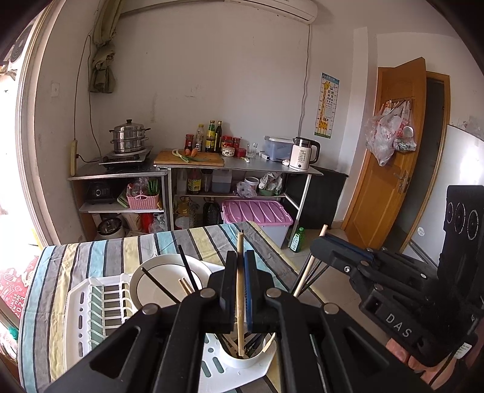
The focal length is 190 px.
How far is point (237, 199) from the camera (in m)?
1.633
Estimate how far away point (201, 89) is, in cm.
124.9
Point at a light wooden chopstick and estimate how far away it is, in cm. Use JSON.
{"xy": [266, 347], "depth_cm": 21.0}
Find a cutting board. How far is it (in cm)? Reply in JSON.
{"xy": [165, 157], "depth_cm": 112.1}
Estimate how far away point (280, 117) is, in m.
1.503
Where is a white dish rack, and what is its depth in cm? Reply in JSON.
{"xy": [99, 304], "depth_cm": 26.3}
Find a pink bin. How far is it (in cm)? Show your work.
Pixel: (269, 214)
Opposite edges: (224, 200), (288, 228)
Size in the image = √((288 - 224)² + (228 - 200)²) = 70 px
Actual size ≈ 58.3 cm
Distance = focal length × actual size / size in the image = 190 × 58.3 / 70 = 158.2 cm
